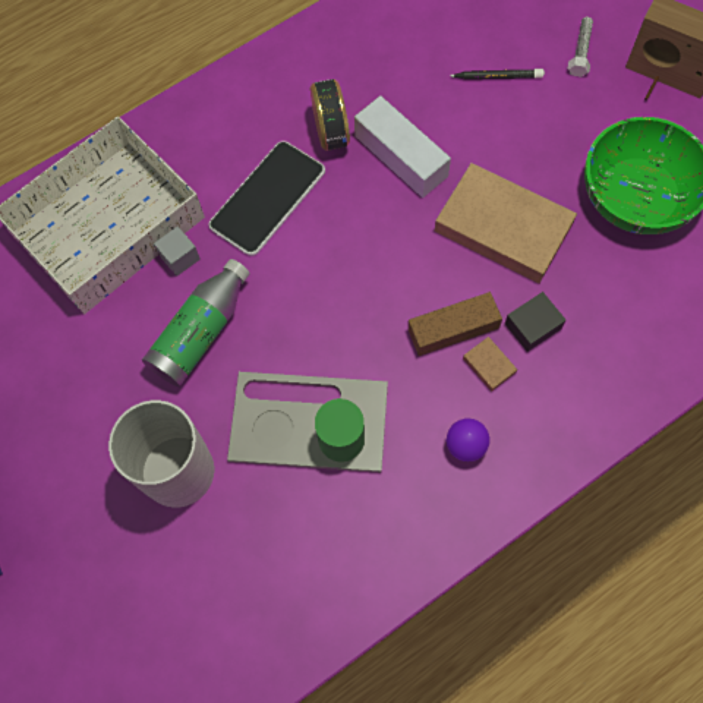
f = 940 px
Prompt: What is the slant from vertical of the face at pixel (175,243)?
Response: 90 deg

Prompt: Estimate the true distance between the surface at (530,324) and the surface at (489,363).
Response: 6.7 centimetres

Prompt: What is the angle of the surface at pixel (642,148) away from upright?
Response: 43 deg

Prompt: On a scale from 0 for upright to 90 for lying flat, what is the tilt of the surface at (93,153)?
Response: 0 deg

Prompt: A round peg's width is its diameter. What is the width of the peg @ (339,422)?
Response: 5.3 centimetres

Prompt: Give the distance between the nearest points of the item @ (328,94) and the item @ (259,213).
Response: 1.7 centimetres

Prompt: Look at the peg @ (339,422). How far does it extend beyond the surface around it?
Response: 7.0 centimetres

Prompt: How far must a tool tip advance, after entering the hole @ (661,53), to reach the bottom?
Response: 2.5 centimetres

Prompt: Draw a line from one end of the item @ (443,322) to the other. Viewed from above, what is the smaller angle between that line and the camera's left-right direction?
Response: 20 deg

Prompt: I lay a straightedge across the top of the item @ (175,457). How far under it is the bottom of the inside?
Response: 12.9 centimetres

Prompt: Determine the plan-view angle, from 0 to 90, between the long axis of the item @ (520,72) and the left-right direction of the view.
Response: 1 deg

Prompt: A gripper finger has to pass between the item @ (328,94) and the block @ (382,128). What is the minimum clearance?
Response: 1.1 centimetres

